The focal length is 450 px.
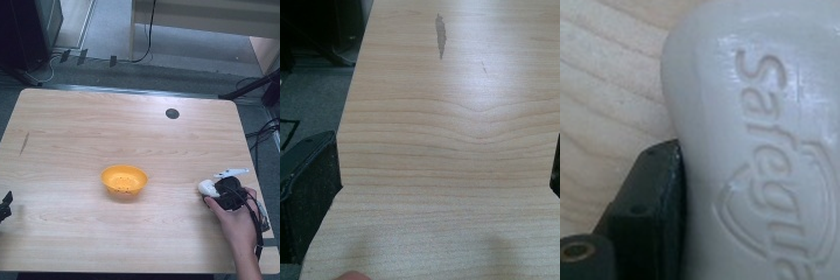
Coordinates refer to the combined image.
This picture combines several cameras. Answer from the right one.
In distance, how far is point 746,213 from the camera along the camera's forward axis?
80mm

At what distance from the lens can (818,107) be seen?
3.16 inches

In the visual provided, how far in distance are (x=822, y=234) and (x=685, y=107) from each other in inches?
1.37

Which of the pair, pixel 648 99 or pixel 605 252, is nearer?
pixel 605 252

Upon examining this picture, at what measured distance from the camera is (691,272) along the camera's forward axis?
0.084m

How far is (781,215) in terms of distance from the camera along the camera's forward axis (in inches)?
3.11

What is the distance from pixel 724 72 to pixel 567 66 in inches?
2.26

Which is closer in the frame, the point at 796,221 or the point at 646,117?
the point at 796,221

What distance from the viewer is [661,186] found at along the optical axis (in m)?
0.077

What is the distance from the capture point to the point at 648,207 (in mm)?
71

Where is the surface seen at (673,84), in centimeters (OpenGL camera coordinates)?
(-0.5, 1.1, -8.8)

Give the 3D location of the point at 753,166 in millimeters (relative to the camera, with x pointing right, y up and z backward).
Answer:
(10, -5, -81)

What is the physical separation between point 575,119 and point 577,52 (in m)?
0.019

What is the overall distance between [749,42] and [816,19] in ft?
0.044

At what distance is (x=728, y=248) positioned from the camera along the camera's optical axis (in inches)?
3.18

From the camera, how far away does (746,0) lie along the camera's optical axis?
85mm

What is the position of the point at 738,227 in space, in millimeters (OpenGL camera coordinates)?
(7, -16, -80)

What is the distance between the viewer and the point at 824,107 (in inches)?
3.16

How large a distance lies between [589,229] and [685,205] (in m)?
0.035
